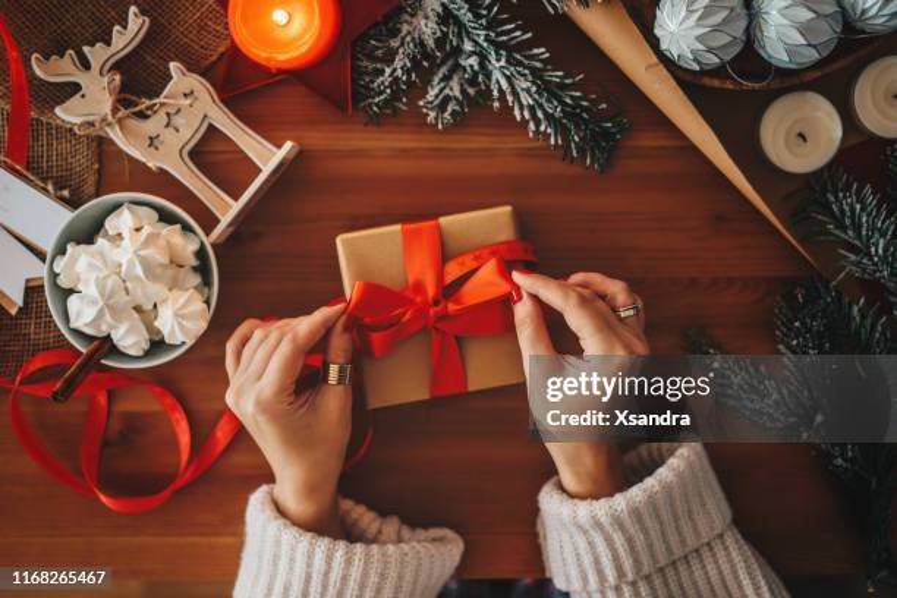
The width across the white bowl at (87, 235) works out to eleven centimetres.
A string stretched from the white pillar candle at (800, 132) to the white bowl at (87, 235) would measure forty-five centimetres.
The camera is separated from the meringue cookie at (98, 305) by sixty-two centimetres.
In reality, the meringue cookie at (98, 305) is four centimetres wide.
